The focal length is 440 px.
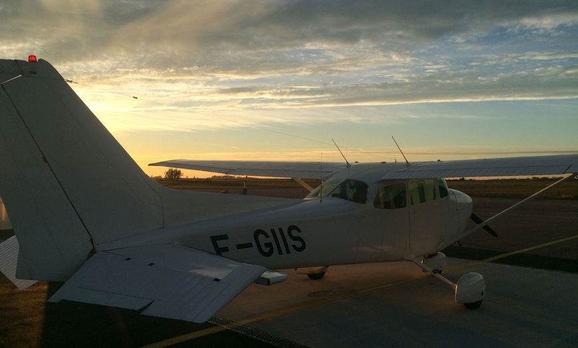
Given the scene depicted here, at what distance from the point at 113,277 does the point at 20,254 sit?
1.04 metres

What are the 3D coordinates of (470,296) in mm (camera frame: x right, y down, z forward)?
(2589, 1747, 6336)

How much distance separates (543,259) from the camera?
32.5 feet

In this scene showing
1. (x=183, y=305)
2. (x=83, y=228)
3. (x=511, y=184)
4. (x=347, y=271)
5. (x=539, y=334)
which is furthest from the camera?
(x=511, y=184)

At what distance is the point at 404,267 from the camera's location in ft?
29.9

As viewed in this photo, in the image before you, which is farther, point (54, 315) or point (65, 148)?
point (54, 315)

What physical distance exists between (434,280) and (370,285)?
4.20 ft

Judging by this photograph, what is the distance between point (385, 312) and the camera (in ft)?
20.8

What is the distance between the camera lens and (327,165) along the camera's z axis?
9.16 meters

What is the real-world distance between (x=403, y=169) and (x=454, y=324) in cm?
244

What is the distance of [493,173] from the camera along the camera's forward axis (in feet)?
20.7

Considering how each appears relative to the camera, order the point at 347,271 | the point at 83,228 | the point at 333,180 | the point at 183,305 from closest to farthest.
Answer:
the point at 183,305, the point at 83,228, the point at 333,180, the point at 347,271

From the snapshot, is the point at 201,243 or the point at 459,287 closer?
the point at 201,243

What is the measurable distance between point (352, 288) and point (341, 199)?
70.1 inches

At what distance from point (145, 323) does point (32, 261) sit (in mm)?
2068

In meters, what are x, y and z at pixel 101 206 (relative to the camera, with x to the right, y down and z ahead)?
(-1.94, 0.33, 4.59)

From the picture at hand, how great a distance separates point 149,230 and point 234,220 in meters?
1.00

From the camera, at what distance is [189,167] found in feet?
31.5

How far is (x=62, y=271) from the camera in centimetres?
425

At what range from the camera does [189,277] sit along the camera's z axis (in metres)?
3.56

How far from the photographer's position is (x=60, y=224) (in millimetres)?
4348

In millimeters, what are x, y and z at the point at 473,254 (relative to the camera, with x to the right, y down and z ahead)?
(4389, 1922, 10586)

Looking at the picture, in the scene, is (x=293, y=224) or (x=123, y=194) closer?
(x=123, y=194)
